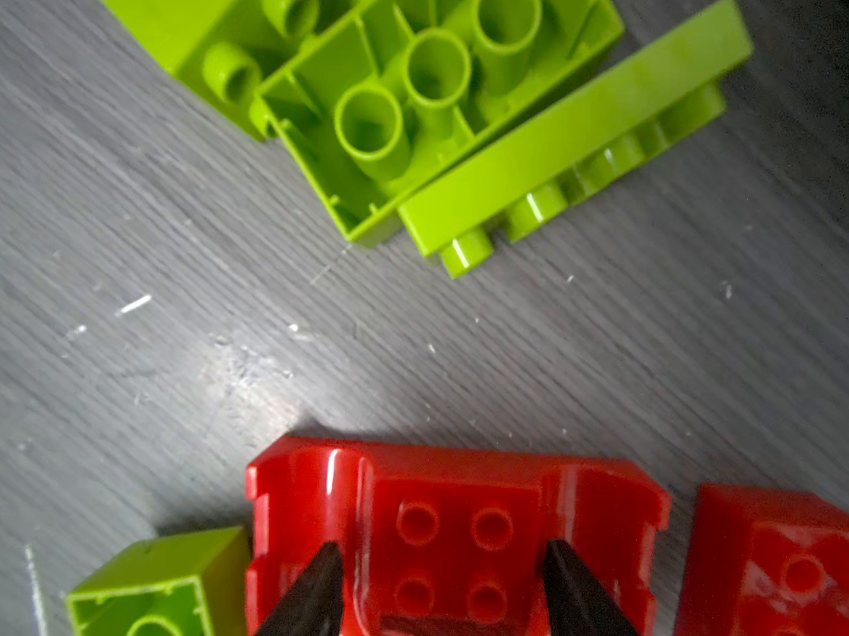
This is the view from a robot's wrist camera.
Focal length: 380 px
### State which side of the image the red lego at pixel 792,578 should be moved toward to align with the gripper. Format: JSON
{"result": "left"}

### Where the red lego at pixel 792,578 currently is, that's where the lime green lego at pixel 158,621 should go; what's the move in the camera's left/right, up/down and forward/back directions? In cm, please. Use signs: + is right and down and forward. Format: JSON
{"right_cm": 14.3, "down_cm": -1.1, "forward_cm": -0.4}

